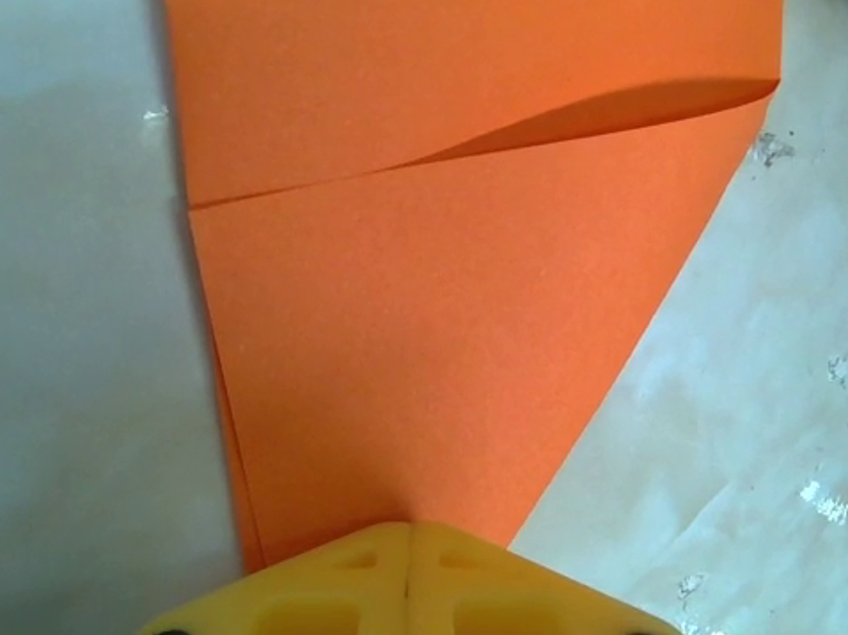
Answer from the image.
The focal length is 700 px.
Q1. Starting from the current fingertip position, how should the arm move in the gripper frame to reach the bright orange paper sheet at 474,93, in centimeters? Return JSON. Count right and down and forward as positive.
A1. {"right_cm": 0.8, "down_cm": -5.8, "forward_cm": 1.9}

